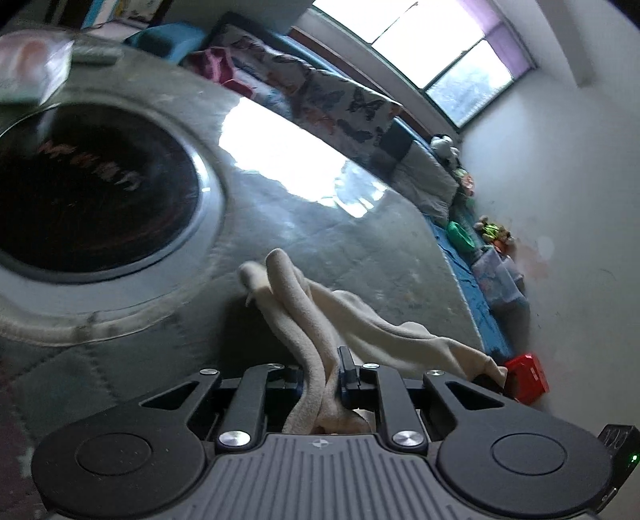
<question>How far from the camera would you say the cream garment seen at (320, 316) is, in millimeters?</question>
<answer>Around 163 millimeters</answer>
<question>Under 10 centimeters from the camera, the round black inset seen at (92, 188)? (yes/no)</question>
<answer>No</answer>
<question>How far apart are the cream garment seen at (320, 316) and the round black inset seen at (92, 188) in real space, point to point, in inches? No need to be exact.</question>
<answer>Around 8 inches</answer>
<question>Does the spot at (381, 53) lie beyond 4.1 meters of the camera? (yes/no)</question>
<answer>No</answer>
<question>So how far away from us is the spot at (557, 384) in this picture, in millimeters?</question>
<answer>Around 1343 millimeters</answer>
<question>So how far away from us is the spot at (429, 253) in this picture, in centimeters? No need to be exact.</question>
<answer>Around 55 centimeters</answer>
